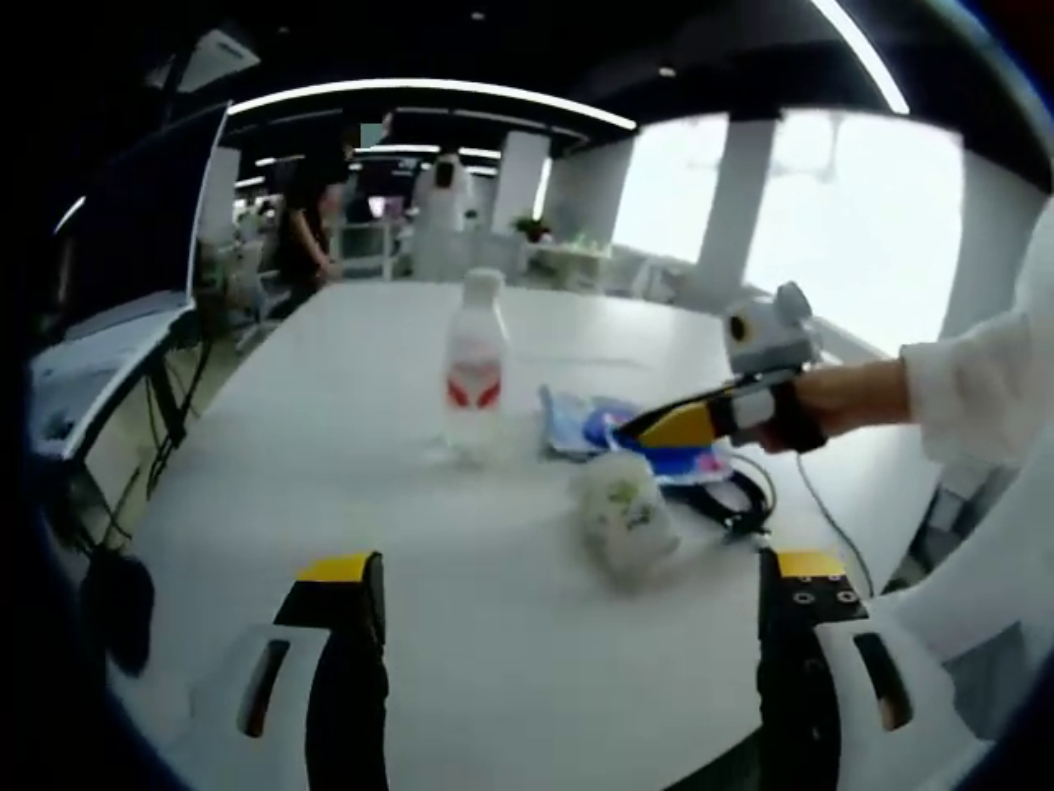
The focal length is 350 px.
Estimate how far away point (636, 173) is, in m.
3.667
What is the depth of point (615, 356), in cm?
67.7
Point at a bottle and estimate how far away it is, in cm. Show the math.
Pixel: (478, 341)
Opposite edges: (445, 361), (504, 367)
Size in the image = sqrt((504 - 445)^2 + (367 - 361)^2) = 59 px
Physical size ≈ 5.1 cm
Depth = focal length * physical size / size in the image = 350 * 5.1 / 59 = 30.3 cm
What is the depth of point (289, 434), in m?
0.299
